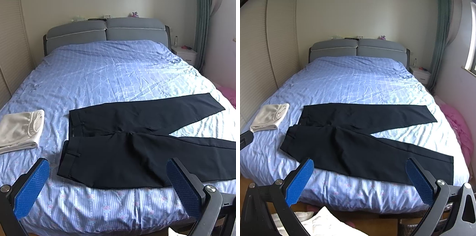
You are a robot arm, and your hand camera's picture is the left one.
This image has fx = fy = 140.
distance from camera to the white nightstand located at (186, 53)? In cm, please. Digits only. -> 192.2
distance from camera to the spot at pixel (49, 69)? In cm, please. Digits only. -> 123.4
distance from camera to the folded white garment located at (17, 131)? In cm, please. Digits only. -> 57.7
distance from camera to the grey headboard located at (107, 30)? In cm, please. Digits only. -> 170.3
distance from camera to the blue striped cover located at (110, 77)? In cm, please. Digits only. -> 98.9
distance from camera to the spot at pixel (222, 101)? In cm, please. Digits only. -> 79.5
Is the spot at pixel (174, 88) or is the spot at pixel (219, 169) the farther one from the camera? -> spot at pixel (174, 88)
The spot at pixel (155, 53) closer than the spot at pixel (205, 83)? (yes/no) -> No.
